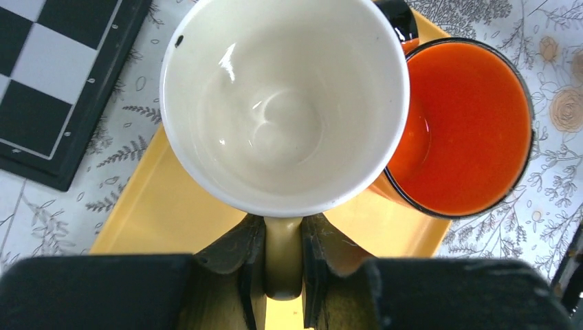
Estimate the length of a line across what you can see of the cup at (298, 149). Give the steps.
True span ≈ 7.0 cm
Opposite edges: (173, 149), (394, 149)
Span in pixels = 394 - 173 = 221 px
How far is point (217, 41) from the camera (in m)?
0.105
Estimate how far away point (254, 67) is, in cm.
12.2
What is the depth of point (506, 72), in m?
0.147
